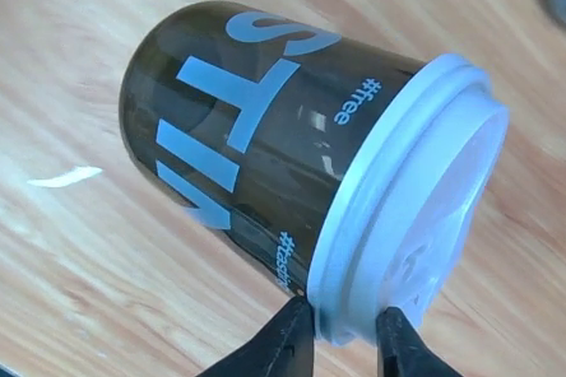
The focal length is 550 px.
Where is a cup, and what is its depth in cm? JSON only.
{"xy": [318, 139], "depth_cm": 12.8}
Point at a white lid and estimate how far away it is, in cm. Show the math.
Location: (397, 224)
Edges: (347, 342), (467, 62)
Span in the image = √((467 - 347)² + (342 - 62)²) = 305 px
Physical span ≈ 7.6 cm
Depth = focal length · physical span / span in the image = 550 · 7.6 / 305 = 13.7 cm
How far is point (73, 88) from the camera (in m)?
0.274
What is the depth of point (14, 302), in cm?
29.6
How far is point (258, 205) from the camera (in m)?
0.137
